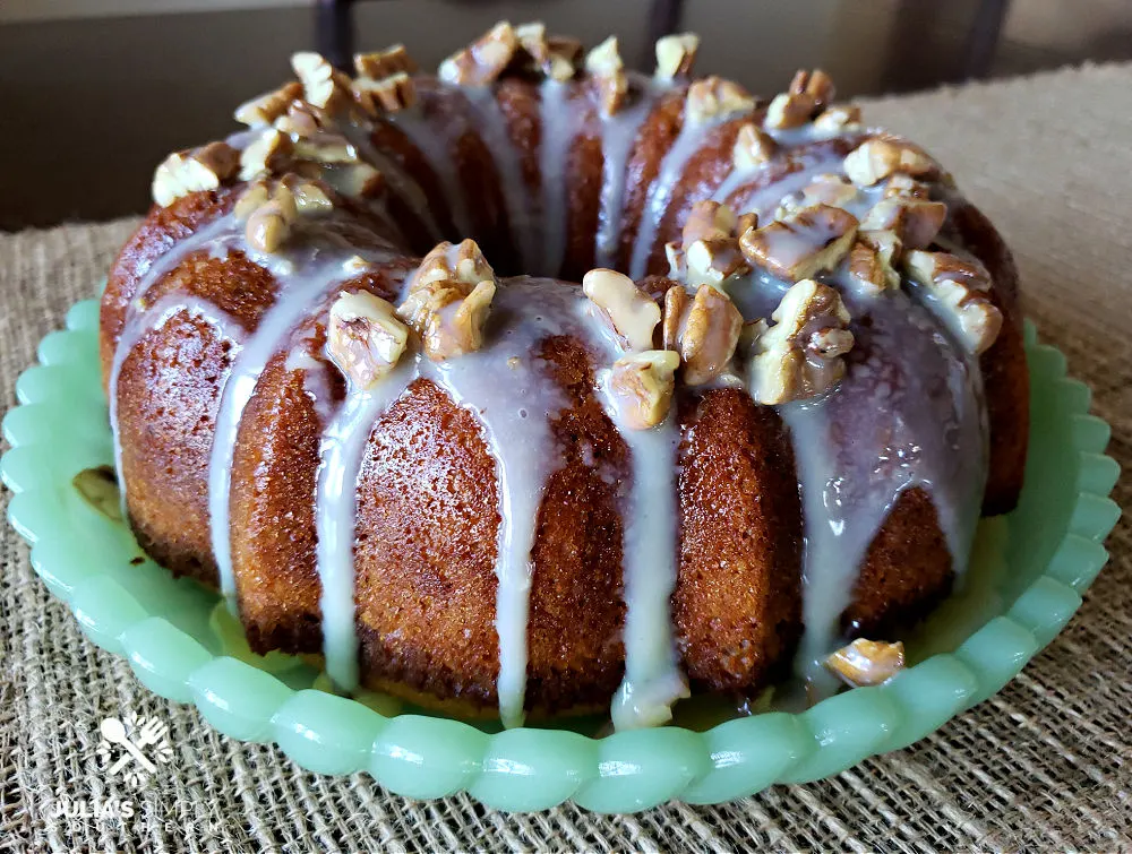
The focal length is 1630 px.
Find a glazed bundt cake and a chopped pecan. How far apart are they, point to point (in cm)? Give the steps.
Glazed bundt cake: pixel (564, 377), depth ~ 39.3 cm
Chopped pecan: pixel (802, 345), depth ~ 39.6 cm
Gap across the image ~ 5.8 cm
Depth gap = 39.6 - 39.3 = 0.3 cm
Total distance = sqrt(gap across the image**2 + depth gap**2) = sqrt(5.8**2 + 0.3**2) = 5.8 cm
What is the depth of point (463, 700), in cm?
41.0
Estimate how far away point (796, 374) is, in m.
0.392
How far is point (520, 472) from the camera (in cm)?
38.6
